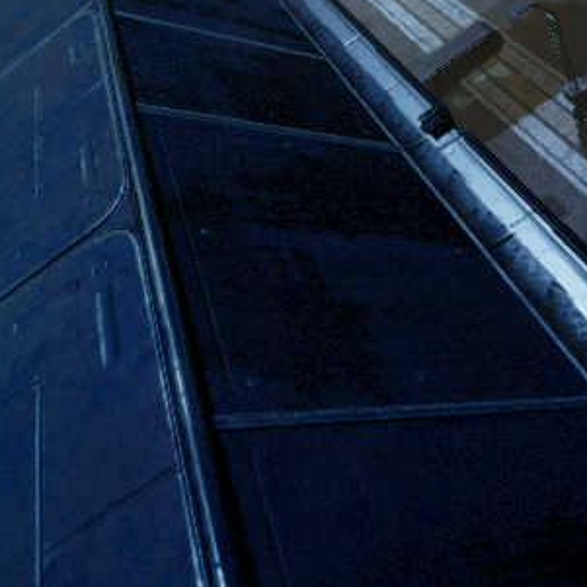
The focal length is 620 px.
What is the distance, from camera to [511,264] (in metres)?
1.75

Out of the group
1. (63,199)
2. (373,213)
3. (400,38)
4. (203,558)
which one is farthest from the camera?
(400,38)

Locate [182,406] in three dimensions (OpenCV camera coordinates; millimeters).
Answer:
(-171, 162, 991)

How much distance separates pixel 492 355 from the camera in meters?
1.37

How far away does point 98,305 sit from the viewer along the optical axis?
121 centimetres

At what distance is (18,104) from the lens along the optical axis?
6.29 feet

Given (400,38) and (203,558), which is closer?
(203,558)

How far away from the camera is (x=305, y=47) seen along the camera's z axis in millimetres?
2415

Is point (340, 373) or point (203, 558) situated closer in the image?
point (203, 558)

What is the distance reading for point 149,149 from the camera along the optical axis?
1.45 metres

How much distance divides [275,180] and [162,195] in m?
0.34

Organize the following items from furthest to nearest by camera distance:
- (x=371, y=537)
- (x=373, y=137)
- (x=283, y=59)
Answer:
1. (x=283, y=59)
2. (x=373, y=137)
3. (x=371, y=537)

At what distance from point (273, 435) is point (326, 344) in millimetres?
243

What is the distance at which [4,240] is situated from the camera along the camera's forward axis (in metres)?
1.52

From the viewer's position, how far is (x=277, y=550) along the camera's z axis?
89 centimetres

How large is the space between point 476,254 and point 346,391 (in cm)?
70

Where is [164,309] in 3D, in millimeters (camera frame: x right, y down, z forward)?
(-227, 20, 1109)

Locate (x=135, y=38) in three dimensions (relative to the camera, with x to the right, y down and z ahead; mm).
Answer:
(-519, -835, 1899)

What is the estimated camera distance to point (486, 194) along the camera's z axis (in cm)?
350

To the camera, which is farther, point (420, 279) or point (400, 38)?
point (400, 38)

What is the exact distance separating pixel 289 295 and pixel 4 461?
1.91ft

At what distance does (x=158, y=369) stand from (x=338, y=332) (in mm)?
360

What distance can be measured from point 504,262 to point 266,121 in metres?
0.78
